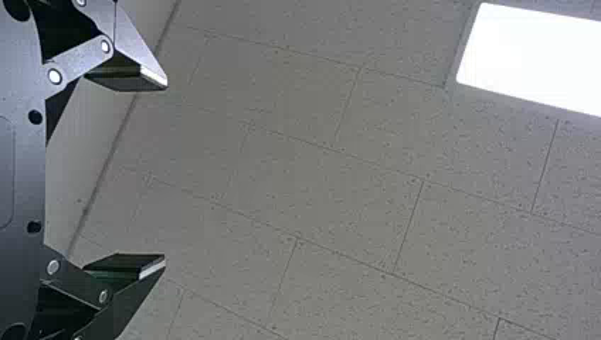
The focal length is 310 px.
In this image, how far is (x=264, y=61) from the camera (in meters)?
1.085

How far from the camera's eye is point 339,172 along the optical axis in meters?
0.965

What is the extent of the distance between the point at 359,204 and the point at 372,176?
3.77 inches

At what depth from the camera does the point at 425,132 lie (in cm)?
93.3

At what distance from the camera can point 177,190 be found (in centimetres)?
106.6

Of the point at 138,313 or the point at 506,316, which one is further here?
the point at 138,313

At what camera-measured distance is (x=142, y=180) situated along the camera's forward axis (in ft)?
3.612

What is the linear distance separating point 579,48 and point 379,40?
573 mm

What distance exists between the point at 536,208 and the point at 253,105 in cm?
91.3

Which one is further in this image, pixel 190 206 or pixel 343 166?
pixel 190 206

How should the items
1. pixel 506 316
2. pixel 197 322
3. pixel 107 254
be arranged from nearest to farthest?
pixel 506 316 → pixel 197 322 → pixel 107 254

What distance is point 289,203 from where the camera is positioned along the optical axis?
98.0 cm

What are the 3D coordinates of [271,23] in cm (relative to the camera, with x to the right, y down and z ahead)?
(-11.1, -54.4, 110.7)

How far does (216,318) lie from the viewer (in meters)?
0.962

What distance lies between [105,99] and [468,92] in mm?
1198

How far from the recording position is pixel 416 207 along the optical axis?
90.2 centimetres

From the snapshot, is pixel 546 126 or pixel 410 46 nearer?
pixel 546 126

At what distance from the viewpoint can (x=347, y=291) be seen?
0.899 m

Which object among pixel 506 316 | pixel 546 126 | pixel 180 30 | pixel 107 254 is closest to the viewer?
pixel 506 316

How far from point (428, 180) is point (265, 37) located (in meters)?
0.747

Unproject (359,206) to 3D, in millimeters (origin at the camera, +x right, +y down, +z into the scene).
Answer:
(175, 101, 935)

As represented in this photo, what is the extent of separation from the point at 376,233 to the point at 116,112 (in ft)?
3.296

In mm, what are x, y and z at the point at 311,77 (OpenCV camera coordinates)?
(31, -326, 1040)
